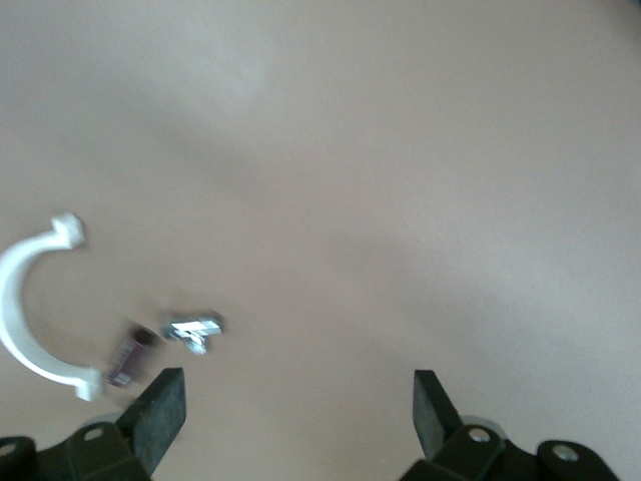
measured fingertip distance to the white clip located at (x=11, y=302)	16.2 in
